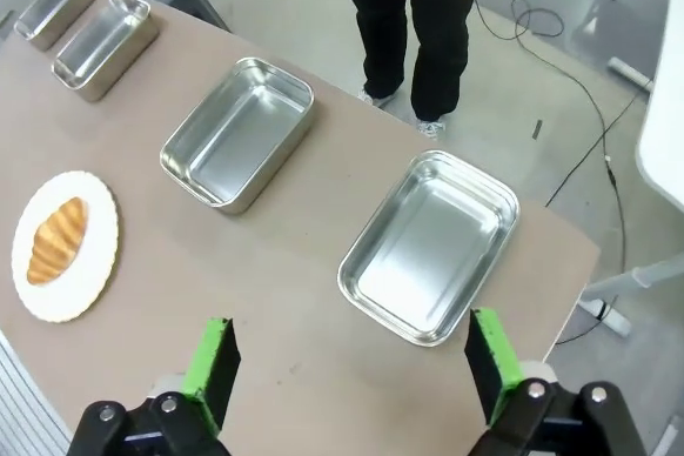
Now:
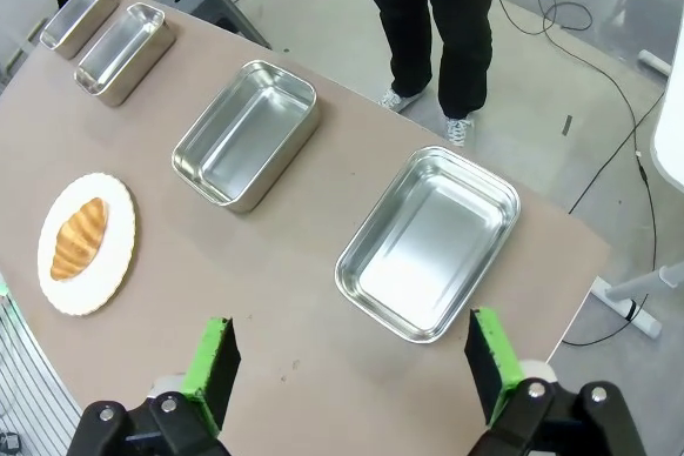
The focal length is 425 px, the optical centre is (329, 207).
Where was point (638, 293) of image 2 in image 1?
[609, 293]
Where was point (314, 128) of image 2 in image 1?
[307, 129]
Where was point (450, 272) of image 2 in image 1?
[449, 275]
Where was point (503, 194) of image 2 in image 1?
[501, 198]
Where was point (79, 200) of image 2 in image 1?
[57, 199]
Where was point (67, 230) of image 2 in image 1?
[45, 232]
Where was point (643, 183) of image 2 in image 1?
[611, 187]
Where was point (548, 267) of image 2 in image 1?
[542, 269]
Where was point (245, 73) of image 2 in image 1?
[237, 70]
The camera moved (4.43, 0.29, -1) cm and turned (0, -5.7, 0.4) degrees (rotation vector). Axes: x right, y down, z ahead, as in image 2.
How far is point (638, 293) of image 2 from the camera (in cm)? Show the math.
Match in image 1: (609, 293)
Lens distortion: too large to triangulate
Estimated depth ≈ 89.4 cm
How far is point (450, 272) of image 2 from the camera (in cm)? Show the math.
Match in image 1: (449, 275)
Lens distortion: small
With the camera's turn undone = (449, 275) rotated by (0, 5.7, -0.4) degrees = (497, 276)
Parallax in x = 497 - 450 = 47 px
Pixels from centre = 497 - 329 = 168 px
Depth = (focal length × move right - pixels from centre × move ahead) / parallax = (425 × 4.43 - 168 × (-1)) / 47 = (1882.75 - (-168)) / 47 = 2050.75 / 47 = 43.6 cm
